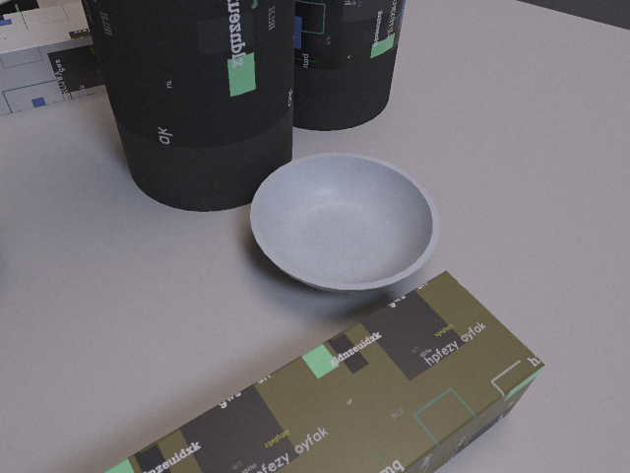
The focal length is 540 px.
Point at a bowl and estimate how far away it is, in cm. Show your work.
Location: (345, 222)
Edges: (251, 222), (439, 222)
Apparent size = 439 - 251 = 188 px
Real size: about 8.2 cm
Distance = focal length * real size / apparent size = 540 * 8.2 / 188 = 23.6 cm
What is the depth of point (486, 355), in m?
0.174
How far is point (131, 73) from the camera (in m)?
0.213
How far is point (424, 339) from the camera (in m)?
0.177
